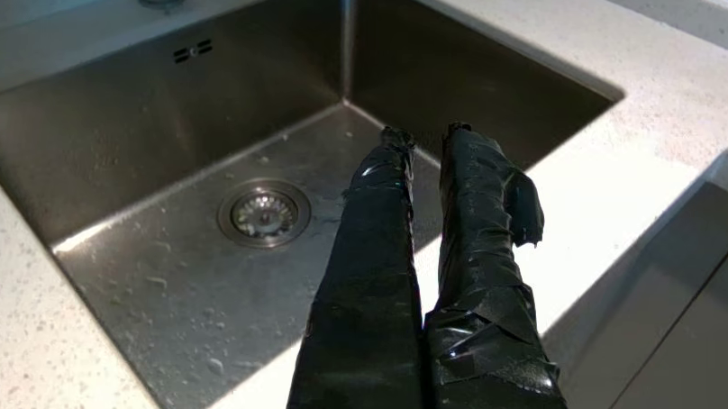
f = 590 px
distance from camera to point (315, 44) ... 31.0 inches.
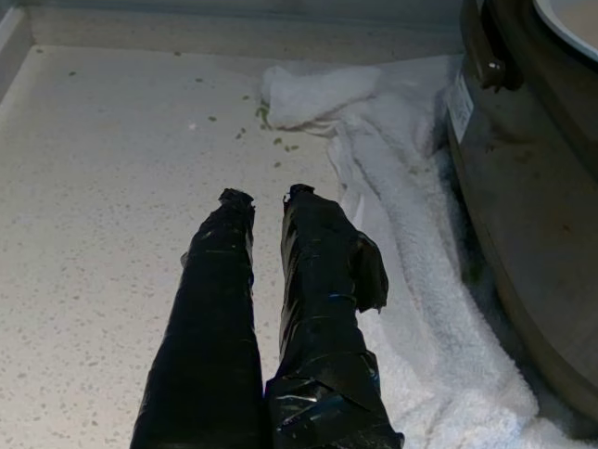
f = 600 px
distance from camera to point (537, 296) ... 13.4 inches.
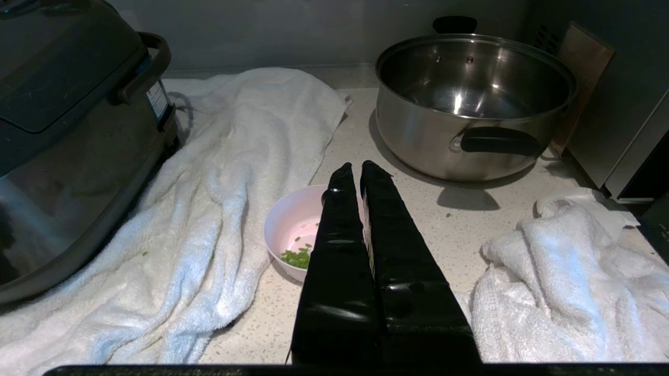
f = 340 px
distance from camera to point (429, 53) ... 18.9 inches.
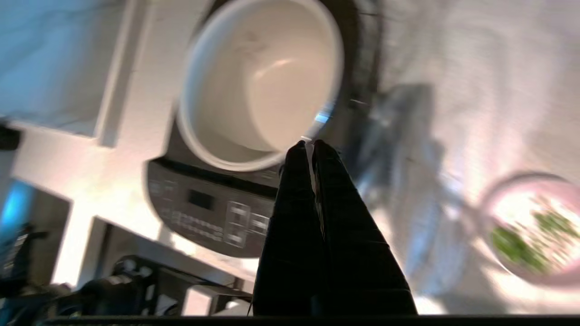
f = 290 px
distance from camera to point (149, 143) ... 24.4 inches.
